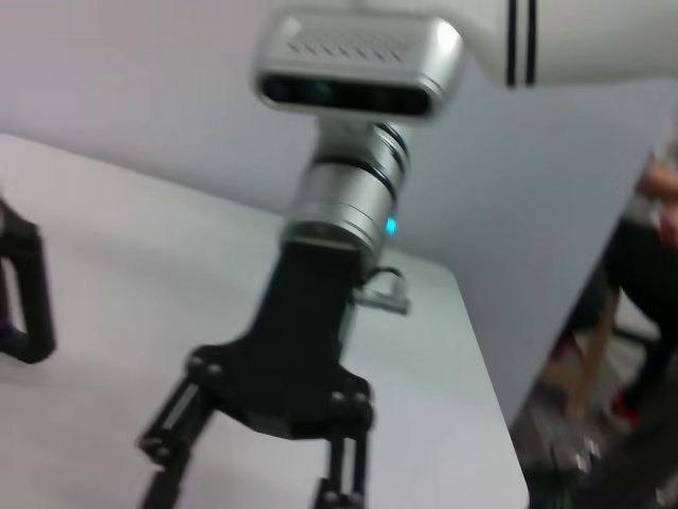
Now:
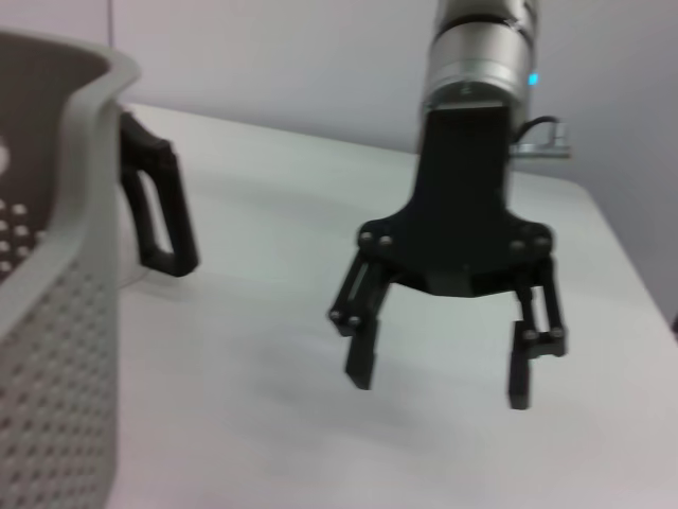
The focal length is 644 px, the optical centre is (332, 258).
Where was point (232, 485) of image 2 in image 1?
out of view
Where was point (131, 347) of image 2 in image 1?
out of view
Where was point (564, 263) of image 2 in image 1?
[424, 358]
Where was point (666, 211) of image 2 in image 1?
[522, 303]
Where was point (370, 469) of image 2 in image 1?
out of view
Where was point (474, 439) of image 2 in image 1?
out of view
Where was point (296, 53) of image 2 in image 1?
[190, 115]
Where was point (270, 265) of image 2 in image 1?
[135, 347]
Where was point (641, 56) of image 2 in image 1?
[510, 165]
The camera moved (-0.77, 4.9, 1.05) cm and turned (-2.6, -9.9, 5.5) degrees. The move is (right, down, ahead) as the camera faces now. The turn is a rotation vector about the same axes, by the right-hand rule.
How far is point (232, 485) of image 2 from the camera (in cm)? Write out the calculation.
Same point in image 1: out of view, so can't triangulate
Estimated depth ~ 31.1 cm
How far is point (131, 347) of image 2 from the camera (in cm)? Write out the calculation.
Same point in image 1: out of view, so can't triangulate
Estimated depth ~ 39.2 cm
